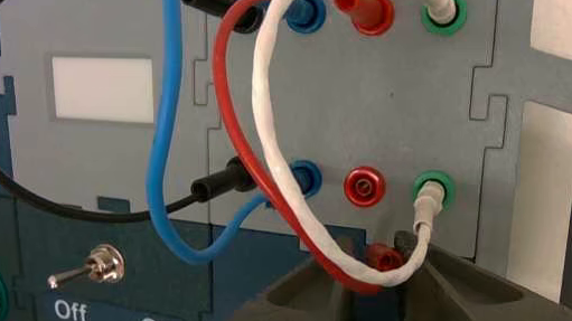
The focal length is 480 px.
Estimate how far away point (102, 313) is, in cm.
20.7
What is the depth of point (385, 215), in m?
0.163
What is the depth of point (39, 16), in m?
0.191
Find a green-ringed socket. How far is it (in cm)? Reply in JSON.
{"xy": [447, 186], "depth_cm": 15.4}
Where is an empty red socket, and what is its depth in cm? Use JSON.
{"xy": [365, 185], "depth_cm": 16.2}
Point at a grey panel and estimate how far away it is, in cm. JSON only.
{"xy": [324, 112], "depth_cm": 16.3}
